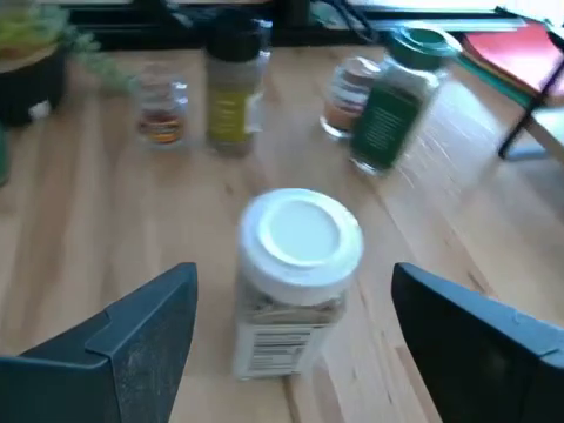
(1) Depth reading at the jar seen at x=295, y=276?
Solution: Approx. 128 millimetres.
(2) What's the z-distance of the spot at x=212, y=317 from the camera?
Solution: Approx. 224 millimetres.
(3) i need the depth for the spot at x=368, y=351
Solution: Approx. 225 millimetres.
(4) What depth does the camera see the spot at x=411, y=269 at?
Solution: Approx. 101 millimetres.
